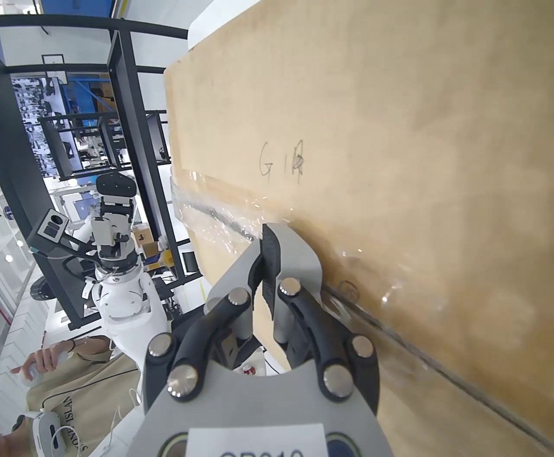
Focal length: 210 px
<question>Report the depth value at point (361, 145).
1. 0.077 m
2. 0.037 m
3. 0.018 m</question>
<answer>1.</answer>
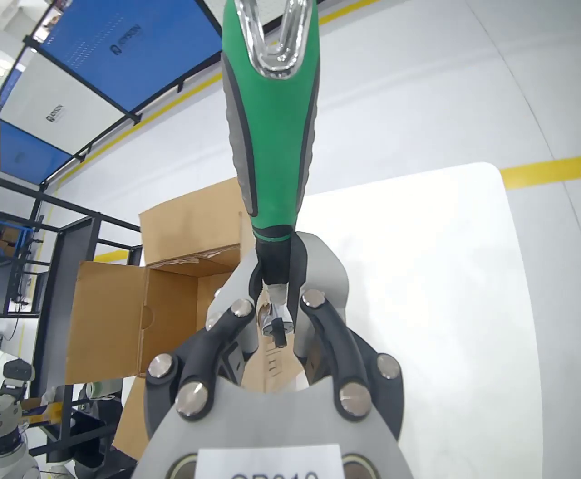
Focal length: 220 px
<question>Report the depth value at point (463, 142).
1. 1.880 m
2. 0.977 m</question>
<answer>2.</answer>
